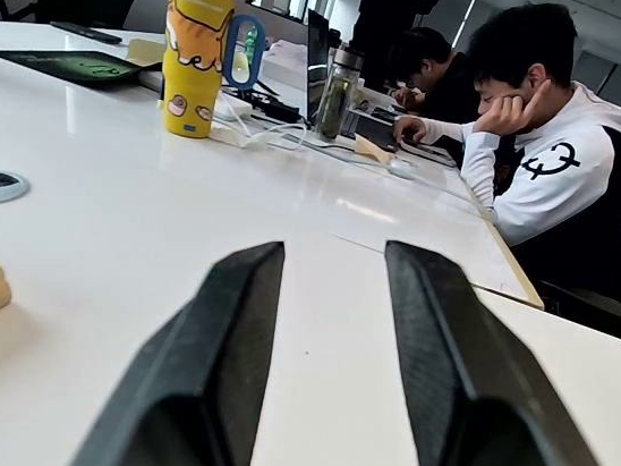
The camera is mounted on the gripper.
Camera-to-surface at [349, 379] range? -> It's about 23.0 centimeters away.
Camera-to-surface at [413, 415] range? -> It's about 7.1 centimeters away.
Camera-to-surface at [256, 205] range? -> It's about 40.7 centimeters away.
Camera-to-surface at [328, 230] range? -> It's about 40.4 centimeters away.
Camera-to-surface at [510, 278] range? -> It's about 43.2 centimeters away.
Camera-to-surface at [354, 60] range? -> It's about 69.6 centimeters away.
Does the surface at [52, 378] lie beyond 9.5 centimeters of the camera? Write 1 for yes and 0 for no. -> 1
